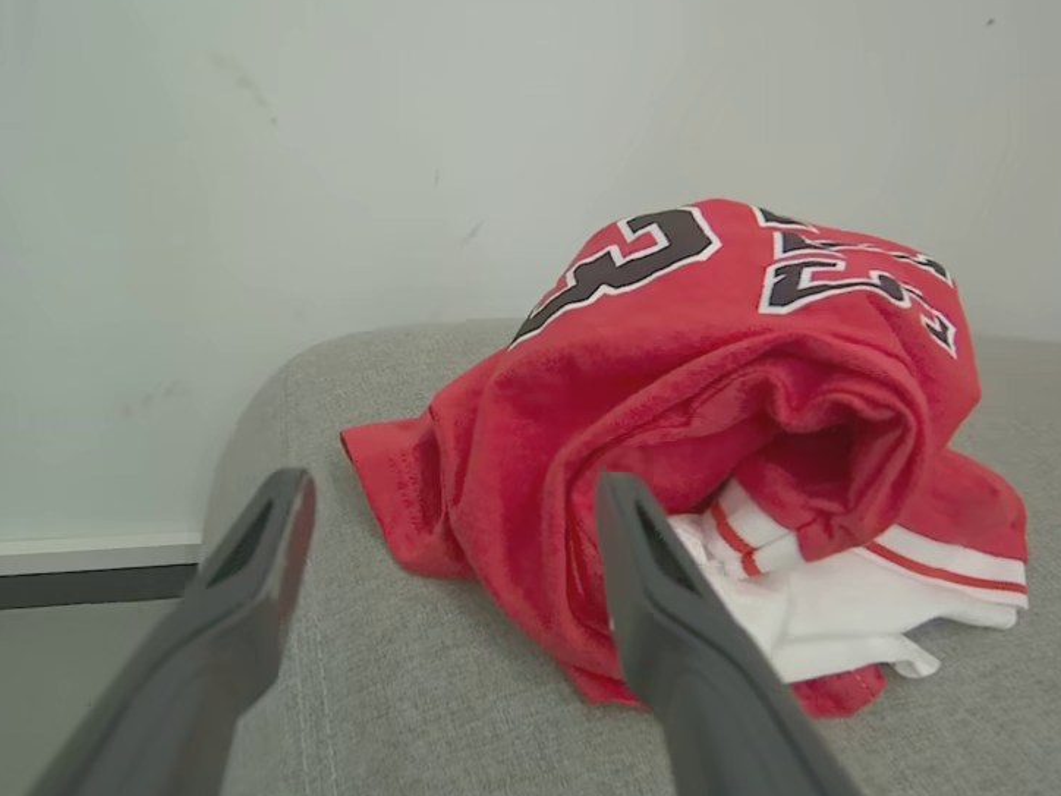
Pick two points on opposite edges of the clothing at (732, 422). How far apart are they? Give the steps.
Real size ≈ 18.0 cm
Endpoints: (388, 544), (968, 339)
Size in pixels = √((968 − 388)² + (544 − 339)²) = 615 px
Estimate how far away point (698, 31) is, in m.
0.461
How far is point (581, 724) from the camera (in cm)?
18.9
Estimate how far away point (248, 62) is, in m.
0.411
